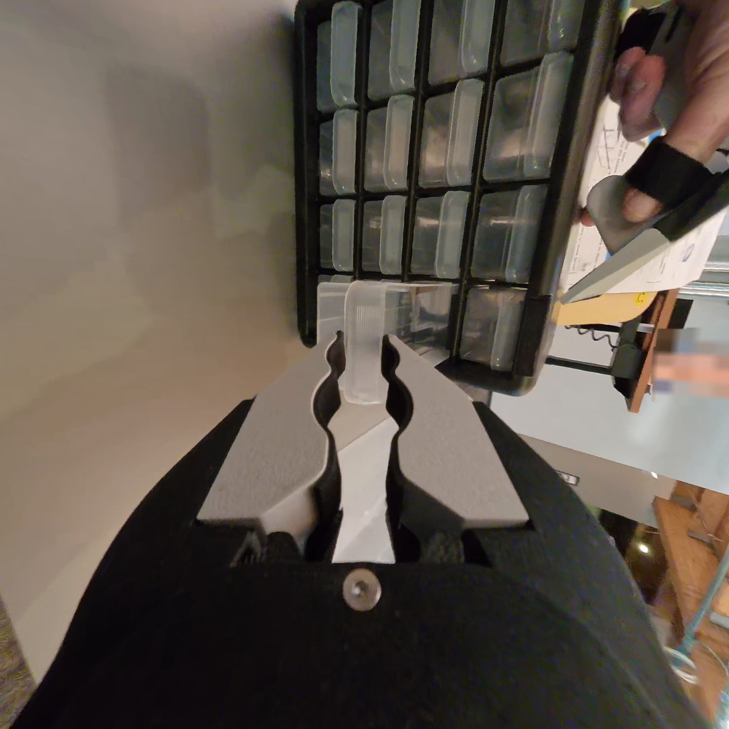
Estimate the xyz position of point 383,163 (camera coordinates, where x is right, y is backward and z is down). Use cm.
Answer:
(1.4, -24.2, -15.1)

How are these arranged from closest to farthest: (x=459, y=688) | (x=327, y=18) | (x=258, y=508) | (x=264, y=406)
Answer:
(x=459, y=688)
(x=258, y=508)
(x=264, y=406)
(x=327, y=18)

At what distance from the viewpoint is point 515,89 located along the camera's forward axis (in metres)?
0.187

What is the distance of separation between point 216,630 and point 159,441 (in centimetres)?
22.4

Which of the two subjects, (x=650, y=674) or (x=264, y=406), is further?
(x=264, y=406)

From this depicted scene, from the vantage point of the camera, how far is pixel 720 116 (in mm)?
159

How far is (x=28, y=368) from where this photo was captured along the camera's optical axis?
0.165 meters

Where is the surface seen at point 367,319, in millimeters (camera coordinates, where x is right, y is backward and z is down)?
(1, -134, -19)

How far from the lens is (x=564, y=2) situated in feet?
0.531

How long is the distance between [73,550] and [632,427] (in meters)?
5.175

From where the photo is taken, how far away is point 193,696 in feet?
0.128

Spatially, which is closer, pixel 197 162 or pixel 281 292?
pixel 197 162

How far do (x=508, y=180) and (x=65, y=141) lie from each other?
24.1 centimetres

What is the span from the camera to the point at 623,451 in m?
4.075

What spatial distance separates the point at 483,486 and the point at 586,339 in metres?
4.622

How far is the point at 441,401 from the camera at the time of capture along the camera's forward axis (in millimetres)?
94

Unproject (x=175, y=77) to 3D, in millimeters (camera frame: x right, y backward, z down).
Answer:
(-113, -194, -172)

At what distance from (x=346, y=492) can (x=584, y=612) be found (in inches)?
17.71

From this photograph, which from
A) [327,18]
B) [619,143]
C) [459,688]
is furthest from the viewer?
[619,143]

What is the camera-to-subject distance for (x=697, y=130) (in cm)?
16.5

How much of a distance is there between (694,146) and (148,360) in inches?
13.20

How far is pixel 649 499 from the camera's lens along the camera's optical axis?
4.774 m
